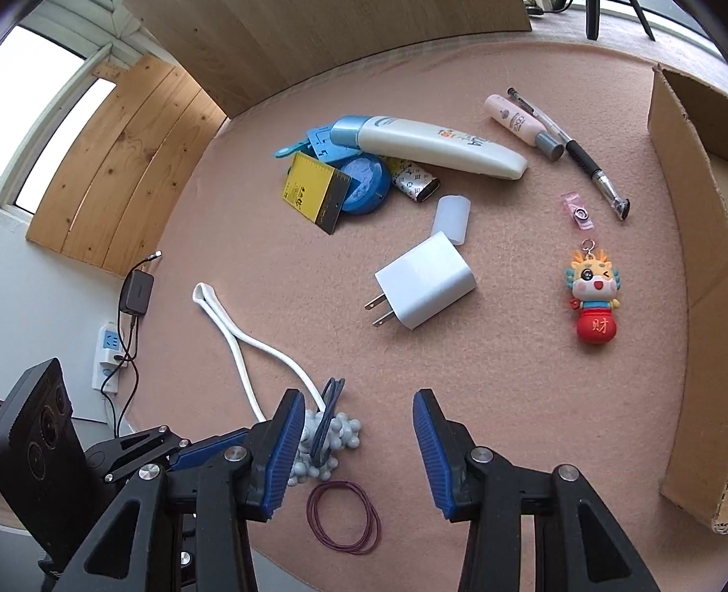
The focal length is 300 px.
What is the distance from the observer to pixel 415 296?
15.5cm

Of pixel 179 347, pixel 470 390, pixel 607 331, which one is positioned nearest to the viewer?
pixel 607 331

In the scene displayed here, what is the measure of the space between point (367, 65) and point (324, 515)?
484mm

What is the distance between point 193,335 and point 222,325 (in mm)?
69

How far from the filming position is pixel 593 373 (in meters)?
0.117

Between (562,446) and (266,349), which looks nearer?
(562,446)

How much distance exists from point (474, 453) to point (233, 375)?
8.63 inches

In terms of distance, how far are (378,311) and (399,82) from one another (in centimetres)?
25.9

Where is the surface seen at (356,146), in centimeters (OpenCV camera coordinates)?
(-0.5, -11.2, 20.6)

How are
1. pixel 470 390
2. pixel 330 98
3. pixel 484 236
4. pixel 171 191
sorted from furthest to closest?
pixel 171 191 > pixel 330 98 > pixel 484 236 > pixel 470 390

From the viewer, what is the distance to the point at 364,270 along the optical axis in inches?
8.08

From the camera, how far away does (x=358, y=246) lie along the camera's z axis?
0.705 feet

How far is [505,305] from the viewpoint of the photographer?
15.3cm

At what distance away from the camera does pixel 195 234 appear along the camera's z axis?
36.5 cm

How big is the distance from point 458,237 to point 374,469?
0.146 meters

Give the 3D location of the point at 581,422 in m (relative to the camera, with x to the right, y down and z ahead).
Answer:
(0.110, 0.060, 0.112)

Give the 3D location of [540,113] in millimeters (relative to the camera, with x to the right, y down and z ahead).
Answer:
(134, -142, 168)

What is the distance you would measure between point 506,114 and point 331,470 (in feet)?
0.892

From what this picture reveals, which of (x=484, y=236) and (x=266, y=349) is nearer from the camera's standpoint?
(x=484, y=236)

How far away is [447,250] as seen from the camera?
155 mm

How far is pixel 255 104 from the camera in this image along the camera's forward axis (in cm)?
45.1

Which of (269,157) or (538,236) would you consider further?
(269,157)

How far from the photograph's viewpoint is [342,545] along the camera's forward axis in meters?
0.142
